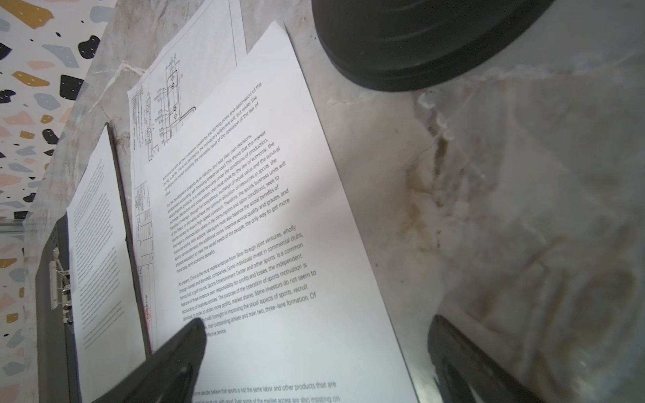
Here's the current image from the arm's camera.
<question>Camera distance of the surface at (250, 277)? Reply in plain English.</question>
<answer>The camera is 15.6 centimeters from the surface at (250, 277).</answer>
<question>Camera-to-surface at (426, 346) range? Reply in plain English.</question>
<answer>9.8 centimeters from the camera.</answer>
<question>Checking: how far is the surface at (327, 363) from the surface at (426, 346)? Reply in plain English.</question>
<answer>I get 5.4 centimeters.</answer>
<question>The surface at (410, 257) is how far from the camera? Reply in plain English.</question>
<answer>I'd say 10.4 centimeters.</answer>
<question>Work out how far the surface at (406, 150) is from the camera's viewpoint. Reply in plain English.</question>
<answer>10.7 centimeters from the camera.</answer>
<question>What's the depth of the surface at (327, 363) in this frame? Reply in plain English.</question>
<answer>12.2 centimeters, roughly.</answer>
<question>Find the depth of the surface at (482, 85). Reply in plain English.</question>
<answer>Roughly 9.3 centimeters.</answer>
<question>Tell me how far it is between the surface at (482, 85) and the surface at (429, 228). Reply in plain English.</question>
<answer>Close to 6.0 centimeters.</answer>
